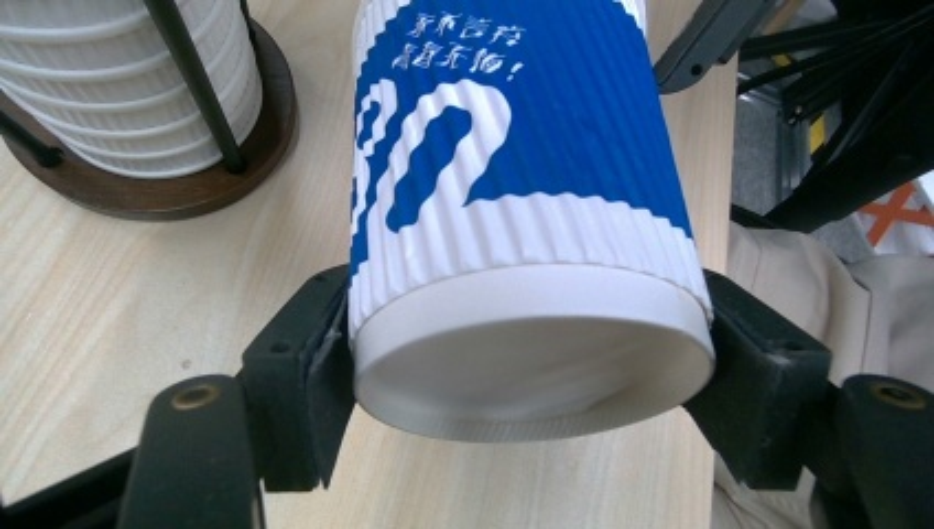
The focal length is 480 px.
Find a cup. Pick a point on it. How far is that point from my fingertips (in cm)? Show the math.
Where the fingertips would meet: at (508, 296), depth ≈ 11.4 cm
Cup: at (529, 303), depth ≈ 5.9 cm
Forward = object depth − fingertip depth = 5.9 − 11.4 = -5.5 cm
Right of the fingertips ≈ -0.2 cm
Down from the fingertips ≈ -0.3 cm
Total distance = √(forward² + right² + down²) = √((-5.5)² + (-0.2)² + (-0.3)²) = 5.5 cm
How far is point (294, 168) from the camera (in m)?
0.212
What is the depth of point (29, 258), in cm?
17.6
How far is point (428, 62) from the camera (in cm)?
7.4
